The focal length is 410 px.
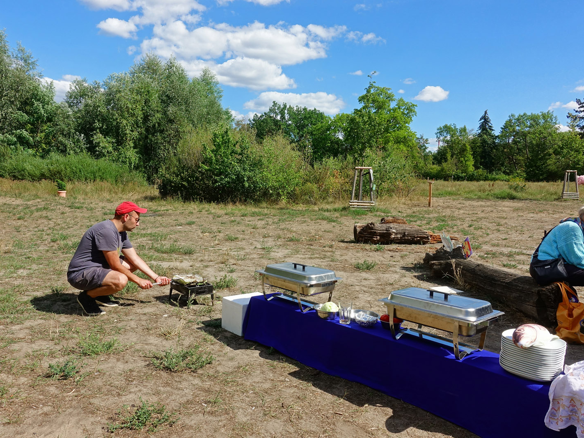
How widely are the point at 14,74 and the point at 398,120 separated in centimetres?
3650

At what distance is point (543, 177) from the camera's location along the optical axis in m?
51.2

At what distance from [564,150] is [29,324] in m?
58.1

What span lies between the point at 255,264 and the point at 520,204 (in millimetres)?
22030

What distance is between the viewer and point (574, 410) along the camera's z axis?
93.7 inches

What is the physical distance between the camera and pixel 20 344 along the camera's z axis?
428 cm

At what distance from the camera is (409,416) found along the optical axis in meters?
3.24

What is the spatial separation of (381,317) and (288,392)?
105 centimetres

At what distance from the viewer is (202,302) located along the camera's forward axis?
19.5ft

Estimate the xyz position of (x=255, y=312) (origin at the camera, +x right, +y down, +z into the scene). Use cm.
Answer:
(-41, 105, 463)

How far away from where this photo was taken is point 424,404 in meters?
3.24

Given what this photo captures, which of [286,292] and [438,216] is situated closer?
[286,292]

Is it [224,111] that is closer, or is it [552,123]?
[224,111]

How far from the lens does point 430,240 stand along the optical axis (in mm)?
11326

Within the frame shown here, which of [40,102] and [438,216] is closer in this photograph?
[438,216]

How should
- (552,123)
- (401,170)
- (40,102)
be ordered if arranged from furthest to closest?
(552,123) → (40,102) → (401,170)

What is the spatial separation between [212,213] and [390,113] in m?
33.2

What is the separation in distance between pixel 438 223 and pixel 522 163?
5168 cm

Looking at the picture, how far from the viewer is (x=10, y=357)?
3.95m

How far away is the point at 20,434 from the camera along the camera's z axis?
2812 mm

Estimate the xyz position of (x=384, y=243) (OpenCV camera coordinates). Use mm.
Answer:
(2516, 657, 11259)

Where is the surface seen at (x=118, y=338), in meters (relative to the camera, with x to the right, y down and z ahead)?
(-1.99, 1.37, 4.63)

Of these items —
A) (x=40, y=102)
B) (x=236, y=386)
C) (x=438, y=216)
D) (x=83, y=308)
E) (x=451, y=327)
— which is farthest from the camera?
(x=40, y=102)
